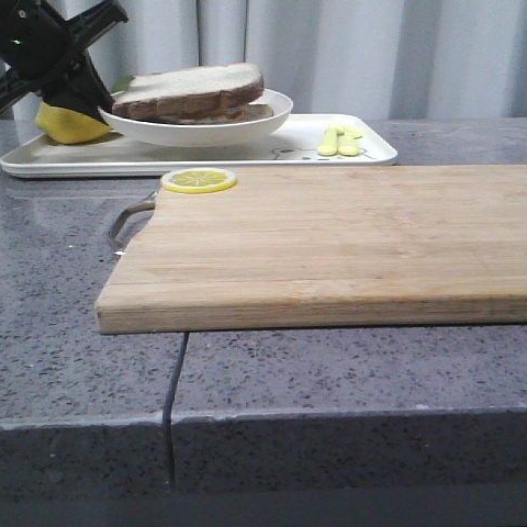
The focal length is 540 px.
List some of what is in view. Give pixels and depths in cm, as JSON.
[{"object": "white round plate", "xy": [195, 135], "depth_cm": 47.7}, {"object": "grey curtain", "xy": [390, 58], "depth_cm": 78.2}, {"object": "white bear tray", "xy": [317, 147], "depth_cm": 56.3}, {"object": "green lime", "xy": [122, 85], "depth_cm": 65.7}, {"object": "yellow plastic fork", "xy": [327, 147], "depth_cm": 56.1}, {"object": "yellow lemon", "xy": [62, 124], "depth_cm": 58.2}]
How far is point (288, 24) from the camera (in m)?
0.780
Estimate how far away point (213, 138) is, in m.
0.485
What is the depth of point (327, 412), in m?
0.207
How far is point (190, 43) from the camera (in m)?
0.750
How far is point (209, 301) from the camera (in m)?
0.251
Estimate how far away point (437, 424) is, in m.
0.212
